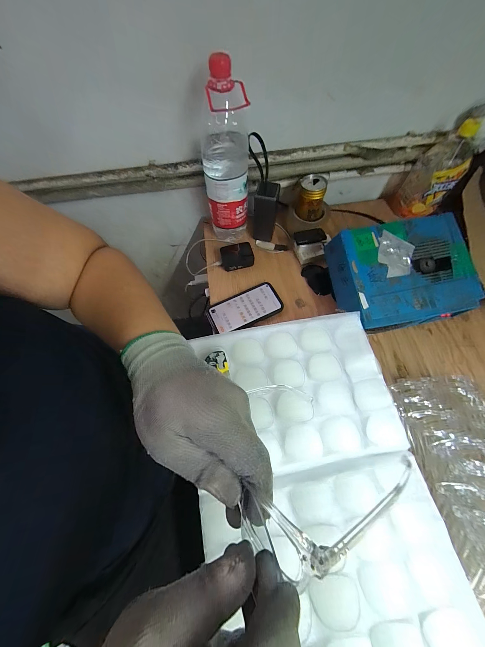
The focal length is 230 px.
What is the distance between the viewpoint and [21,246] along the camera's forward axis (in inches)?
7.66

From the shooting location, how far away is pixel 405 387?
399 millimetres

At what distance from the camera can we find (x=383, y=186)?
645mm

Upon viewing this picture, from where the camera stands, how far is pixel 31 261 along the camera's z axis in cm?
20.4

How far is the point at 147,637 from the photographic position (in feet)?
0.363

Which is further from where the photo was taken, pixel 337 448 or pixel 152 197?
pixel 152 197

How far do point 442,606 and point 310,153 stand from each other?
0.744m

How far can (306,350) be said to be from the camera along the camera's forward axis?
1.225 feet

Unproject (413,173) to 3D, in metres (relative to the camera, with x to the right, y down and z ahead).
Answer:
(0.418, -0.366, 0.557)

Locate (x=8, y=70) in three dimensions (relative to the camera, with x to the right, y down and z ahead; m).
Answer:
(-0.369, -0.399, 0.359)

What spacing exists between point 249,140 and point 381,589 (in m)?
0.694

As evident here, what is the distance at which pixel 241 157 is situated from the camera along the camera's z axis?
439mm

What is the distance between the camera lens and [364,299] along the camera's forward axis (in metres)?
0.411

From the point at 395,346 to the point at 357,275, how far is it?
186 millimetres

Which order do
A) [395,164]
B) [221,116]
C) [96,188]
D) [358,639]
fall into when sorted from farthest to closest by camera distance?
[395,164]
[96,188]
[221,116]
[358,639]

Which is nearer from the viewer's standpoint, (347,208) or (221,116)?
(221,116)

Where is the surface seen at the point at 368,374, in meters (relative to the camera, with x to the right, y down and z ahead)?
(0.194, 0.079, 0.352)

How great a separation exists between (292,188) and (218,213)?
0.218m

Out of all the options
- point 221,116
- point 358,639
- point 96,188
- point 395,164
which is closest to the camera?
point 358,639

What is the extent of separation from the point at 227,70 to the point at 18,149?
0.446 m

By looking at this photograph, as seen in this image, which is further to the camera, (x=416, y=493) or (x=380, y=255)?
(x=380, y=255)

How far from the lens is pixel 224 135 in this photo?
1.451 feet

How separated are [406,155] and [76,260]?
72.2 centimetres
